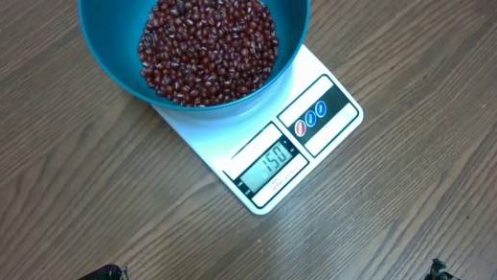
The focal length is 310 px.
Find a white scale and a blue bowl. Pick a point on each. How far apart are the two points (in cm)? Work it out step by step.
White scale: pixel (262, 144), depth: about 29.9 cm
Blue bowl: pixel (114, 18), depth: about 25.0 cm
Difference in the image plane: about 15.3 cm
Depth difference = 29.9 - 25.0 = 4.9 cm
Distance = sqrt(difference in the image plane^2 + depth difference^2) = sqrt(15.3^2 + 4.9^2) = 16.1 cm
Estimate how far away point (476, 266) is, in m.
0.321
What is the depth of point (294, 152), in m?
0.304
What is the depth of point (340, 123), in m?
0.312
